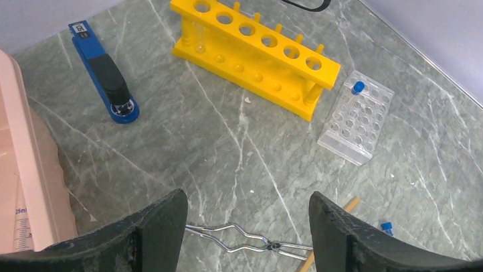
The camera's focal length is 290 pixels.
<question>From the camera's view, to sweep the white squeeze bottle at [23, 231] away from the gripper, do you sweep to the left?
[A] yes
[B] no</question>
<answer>[A]</answer>
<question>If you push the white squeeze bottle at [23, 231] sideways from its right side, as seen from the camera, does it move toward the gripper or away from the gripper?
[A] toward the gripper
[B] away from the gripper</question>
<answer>[B]</answer>
